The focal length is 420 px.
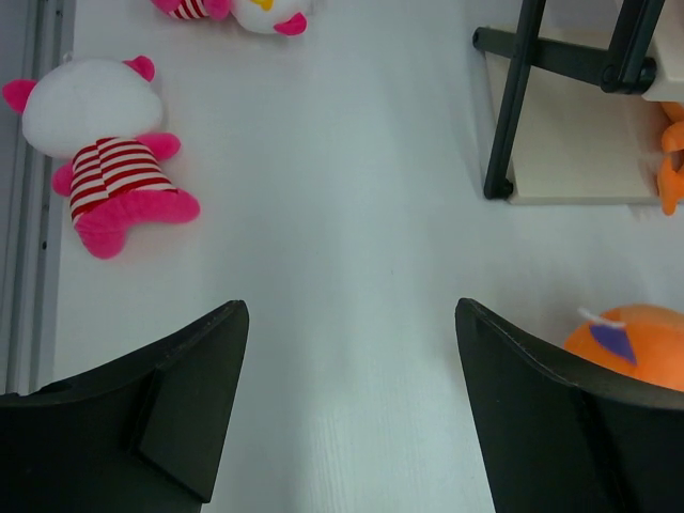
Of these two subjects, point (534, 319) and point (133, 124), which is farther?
point (534, 319)

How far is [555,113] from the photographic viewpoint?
51.4 cm

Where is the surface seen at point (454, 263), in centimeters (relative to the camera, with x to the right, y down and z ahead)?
(12.2, 0.7, 47.5)

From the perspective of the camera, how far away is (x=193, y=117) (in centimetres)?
48.5

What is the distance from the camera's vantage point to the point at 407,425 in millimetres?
425

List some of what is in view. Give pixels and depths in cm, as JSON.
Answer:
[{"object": "orange toy", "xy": [641, 342], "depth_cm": 29.8}, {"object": "hot-pink toy", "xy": [102, 160], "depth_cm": 38.6}]

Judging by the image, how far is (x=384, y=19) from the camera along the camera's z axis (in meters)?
0.551

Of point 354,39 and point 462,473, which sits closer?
point 462,473

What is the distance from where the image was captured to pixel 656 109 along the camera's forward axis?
0.530 m

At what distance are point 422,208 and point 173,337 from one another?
1.348 ft

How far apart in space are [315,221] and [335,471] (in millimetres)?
259

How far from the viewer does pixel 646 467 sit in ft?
0.182

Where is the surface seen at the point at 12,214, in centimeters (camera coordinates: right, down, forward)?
(-37.3, -4.8, 45.9)

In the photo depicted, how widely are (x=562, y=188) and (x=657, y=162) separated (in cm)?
13.7

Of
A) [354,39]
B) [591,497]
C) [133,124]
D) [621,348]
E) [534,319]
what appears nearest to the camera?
[591,497]

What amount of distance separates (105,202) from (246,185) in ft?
0.479

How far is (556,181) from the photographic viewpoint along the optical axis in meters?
0.490

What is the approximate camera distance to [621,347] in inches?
11.92
